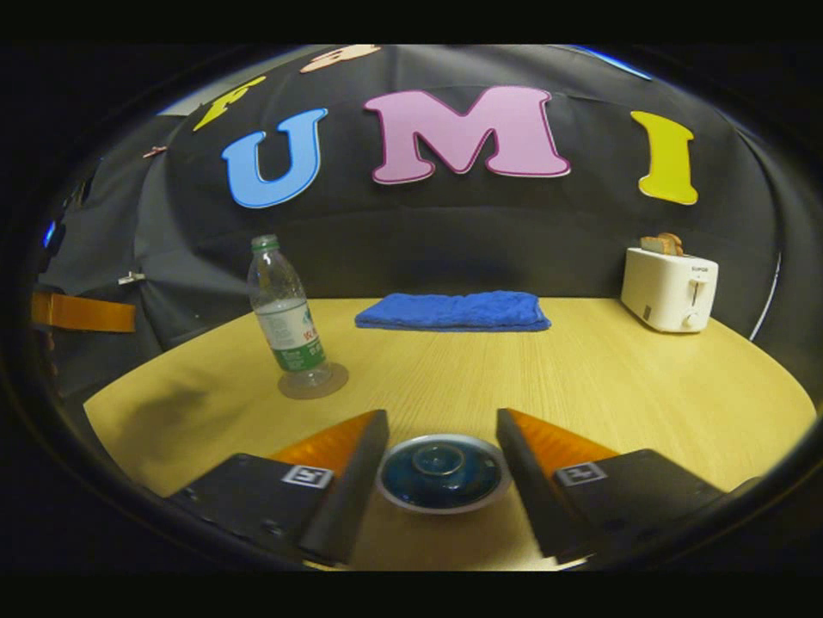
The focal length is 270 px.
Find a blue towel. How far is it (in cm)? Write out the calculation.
Location: (501, 311)
Endpoints: (364, 311), (541, 311)
Span in pixels = 541 − 364 = 177 px
True span ≈ 36.9 cm
Distance from the camera = focal length × true span / span in pixels = 270 × 36.9 / 177 = 56.3 cm
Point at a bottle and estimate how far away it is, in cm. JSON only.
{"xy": [276, 292], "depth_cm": 27.0}
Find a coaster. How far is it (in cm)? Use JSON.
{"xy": [298, 392], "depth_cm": 31.7}
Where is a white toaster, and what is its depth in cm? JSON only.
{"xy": [669, 283], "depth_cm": 34.6}
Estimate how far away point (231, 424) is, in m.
0.241
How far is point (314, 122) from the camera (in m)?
0.450
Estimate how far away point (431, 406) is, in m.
0.290
